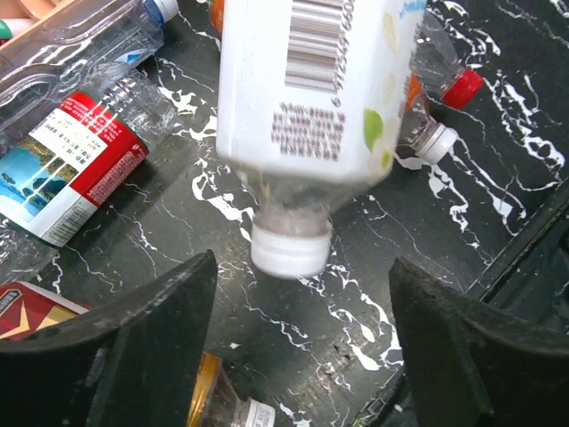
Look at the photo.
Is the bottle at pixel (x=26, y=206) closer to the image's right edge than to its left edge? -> No.
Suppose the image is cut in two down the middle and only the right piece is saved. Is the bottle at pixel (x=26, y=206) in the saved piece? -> No.
